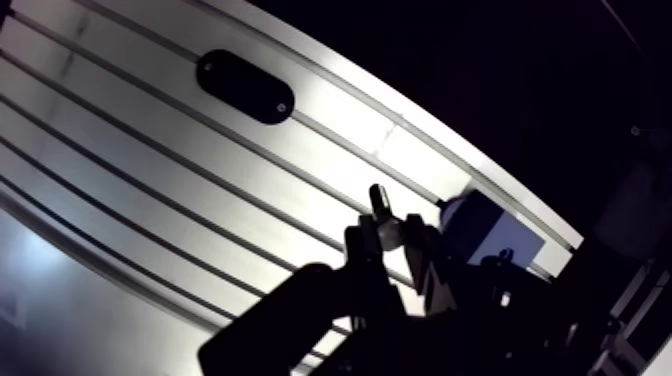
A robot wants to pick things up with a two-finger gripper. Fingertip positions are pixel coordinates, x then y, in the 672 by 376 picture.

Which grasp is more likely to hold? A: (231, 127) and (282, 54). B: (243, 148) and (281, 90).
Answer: A

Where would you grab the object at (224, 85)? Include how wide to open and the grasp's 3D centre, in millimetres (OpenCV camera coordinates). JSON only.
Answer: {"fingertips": [[229, 115], [263, 56]], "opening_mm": 67, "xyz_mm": [-73, -102, 357]}

